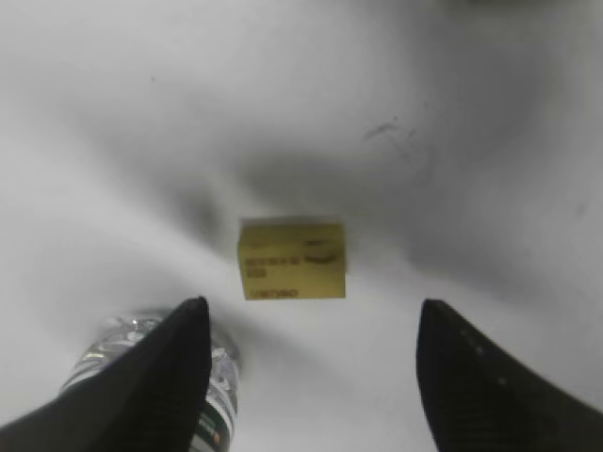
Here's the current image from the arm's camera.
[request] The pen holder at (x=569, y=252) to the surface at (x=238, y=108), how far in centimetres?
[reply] I don't see a pen holder.
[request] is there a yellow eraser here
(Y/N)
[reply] Y
